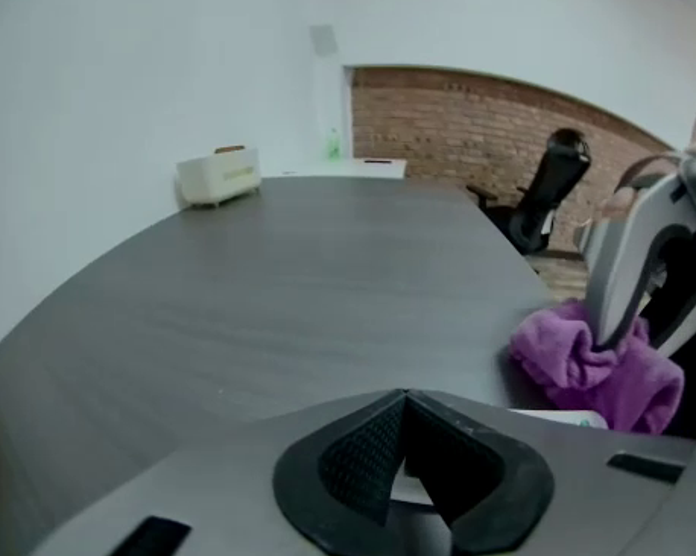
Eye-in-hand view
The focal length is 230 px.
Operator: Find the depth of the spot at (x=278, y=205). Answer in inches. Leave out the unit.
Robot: 20.8
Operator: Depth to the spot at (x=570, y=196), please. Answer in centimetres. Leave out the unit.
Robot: 133.5
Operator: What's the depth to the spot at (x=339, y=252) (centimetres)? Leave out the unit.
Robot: 30.1
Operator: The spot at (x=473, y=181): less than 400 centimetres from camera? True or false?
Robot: True
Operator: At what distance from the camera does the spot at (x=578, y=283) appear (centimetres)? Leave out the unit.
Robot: 126.3
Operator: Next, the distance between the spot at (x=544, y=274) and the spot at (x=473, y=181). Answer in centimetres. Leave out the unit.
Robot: 96.2
